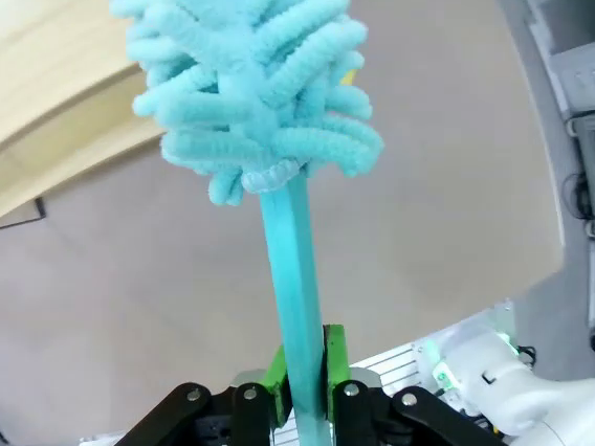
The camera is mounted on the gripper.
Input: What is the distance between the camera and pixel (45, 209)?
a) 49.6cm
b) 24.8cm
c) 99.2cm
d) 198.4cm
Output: a)
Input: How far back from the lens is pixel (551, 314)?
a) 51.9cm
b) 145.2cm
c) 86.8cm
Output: b)
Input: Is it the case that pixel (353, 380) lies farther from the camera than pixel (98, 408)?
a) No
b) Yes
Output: a)
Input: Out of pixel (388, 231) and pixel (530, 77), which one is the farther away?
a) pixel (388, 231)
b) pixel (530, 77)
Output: b)
